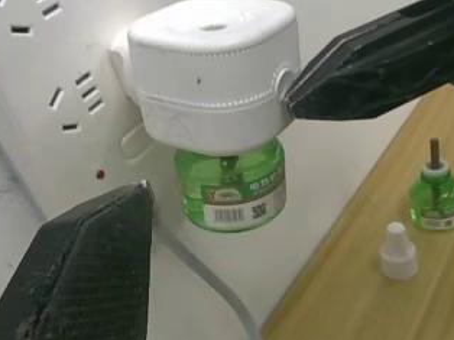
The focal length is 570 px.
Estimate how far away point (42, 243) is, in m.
0.080
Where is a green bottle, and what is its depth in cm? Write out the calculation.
Location: (232, 194)
Edges: (183, 194), (285, 182)
Span in the image = √((285 - 183)² + (194 - 182)²) = 103 px
Actual span ≈ 3.9 cm
Depth = focal length × actual span / span in the image = 570 × 3.9 / 103 = 21.6 cm
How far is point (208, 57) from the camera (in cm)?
18.9
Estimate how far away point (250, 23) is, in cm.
20.0
